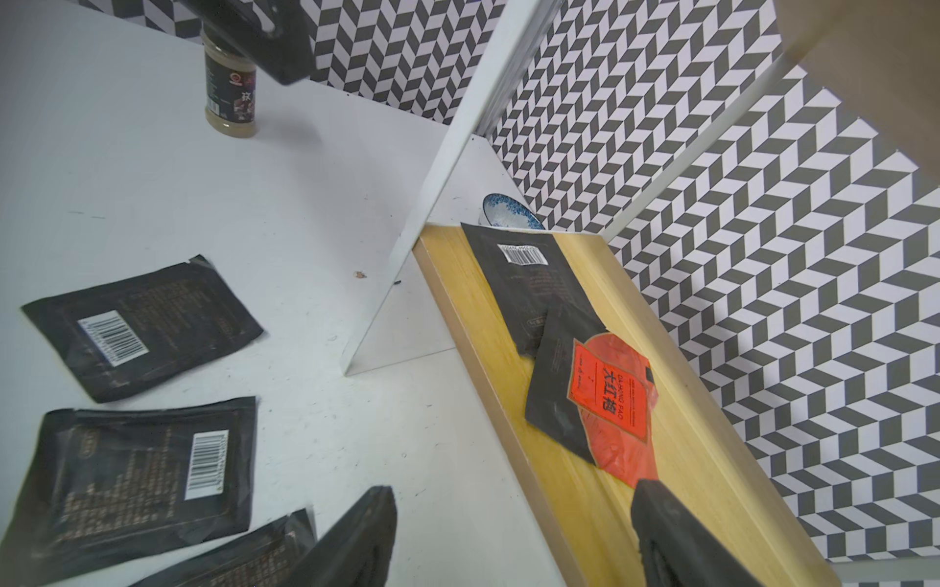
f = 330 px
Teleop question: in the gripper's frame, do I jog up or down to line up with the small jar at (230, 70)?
Go up.
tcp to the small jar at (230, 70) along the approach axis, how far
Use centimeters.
About 29.3 cm.
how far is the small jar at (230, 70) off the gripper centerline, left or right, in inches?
Probably 9.7 in to the left.
